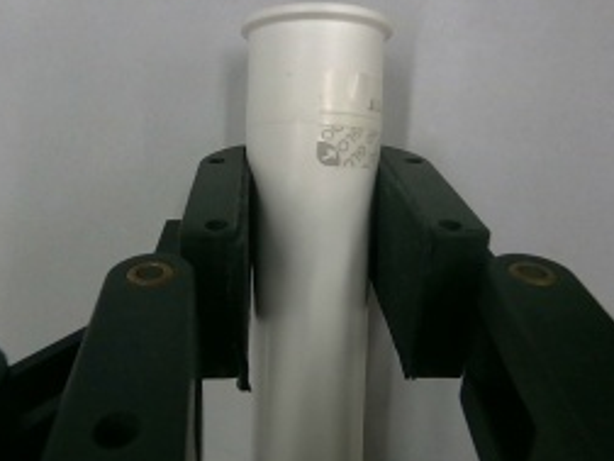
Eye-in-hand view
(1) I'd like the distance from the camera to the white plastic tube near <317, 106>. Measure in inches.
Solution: 3.2 inches
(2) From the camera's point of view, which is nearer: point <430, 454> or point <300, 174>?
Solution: point <300, 174>
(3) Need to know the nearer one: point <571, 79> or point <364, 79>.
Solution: point <364, 79>
